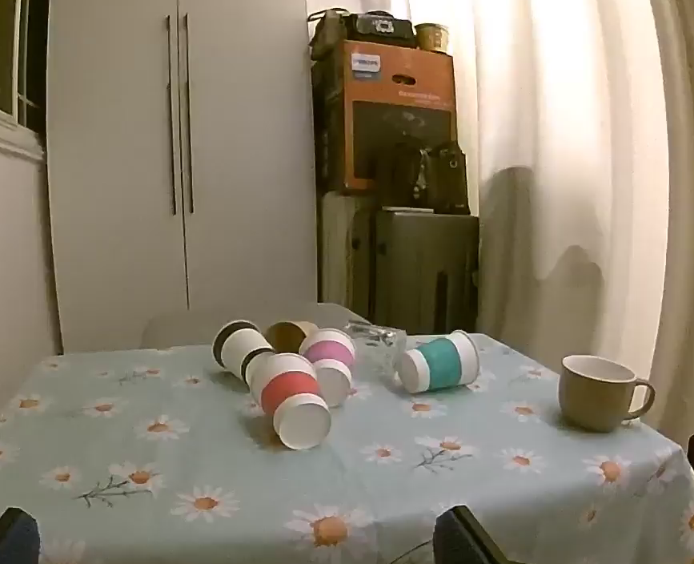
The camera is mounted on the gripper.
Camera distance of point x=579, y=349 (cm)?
121.6 cm.

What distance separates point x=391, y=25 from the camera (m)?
1.587 m.

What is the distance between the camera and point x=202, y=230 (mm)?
1769 mm.

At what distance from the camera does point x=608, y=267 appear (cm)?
112.1 cm.

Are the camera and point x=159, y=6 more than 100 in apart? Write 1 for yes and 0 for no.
0

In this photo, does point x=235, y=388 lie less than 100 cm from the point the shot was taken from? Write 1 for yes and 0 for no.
1

